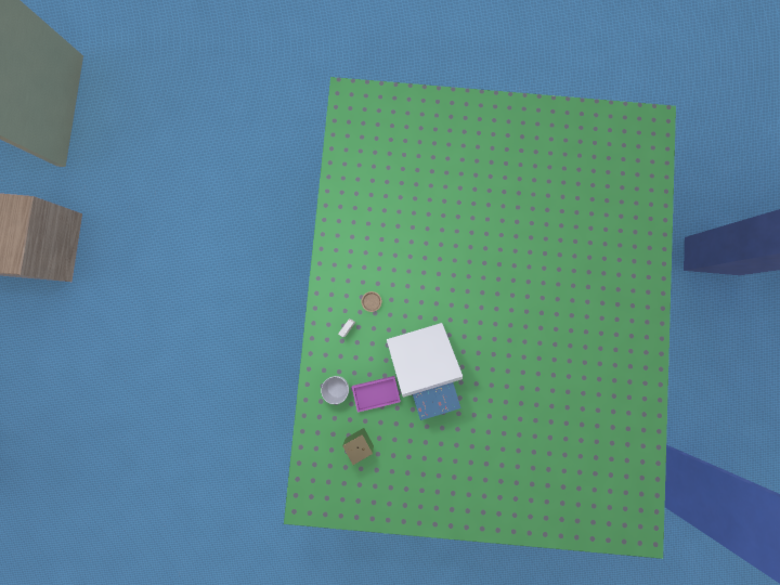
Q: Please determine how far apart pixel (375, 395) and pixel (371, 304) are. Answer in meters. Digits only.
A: 0.261
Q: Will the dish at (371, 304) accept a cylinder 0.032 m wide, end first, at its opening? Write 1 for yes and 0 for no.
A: 1
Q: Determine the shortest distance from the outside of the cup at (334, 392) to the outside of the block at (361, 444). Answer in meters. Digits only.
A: 0.100
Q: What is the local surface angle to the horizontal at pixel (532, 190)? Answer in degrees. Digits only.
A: 0
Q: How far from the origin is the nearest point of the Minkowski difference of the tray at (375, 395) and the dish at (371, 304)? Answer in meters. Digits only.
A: 0.193
